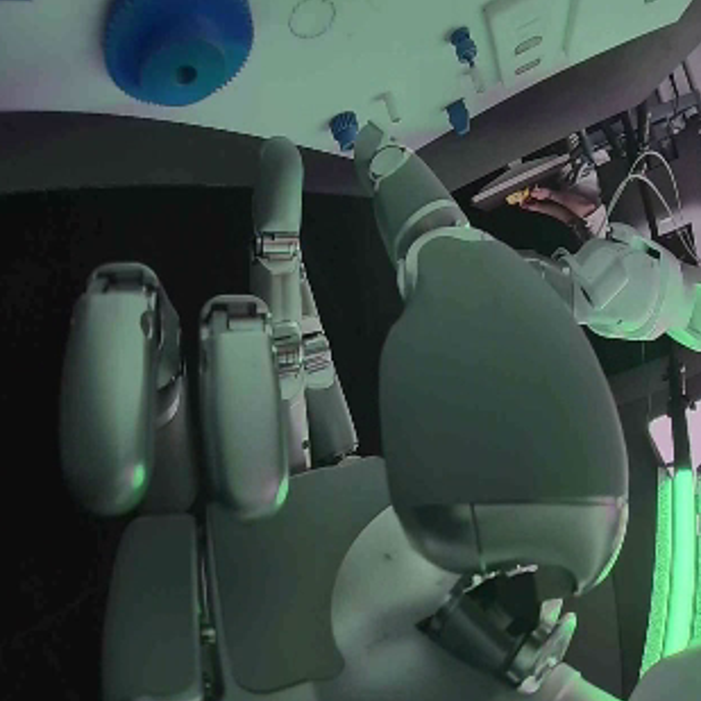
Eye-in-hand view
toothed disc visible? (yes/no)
yes
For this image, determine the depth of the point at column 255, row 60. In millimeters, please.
120 millimeters from the camera.
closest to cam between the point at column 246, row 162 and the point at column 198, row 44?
That would be the point at column 198, row 44.
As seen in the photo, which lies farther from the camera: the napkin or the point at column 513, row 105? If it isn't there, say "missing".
missing
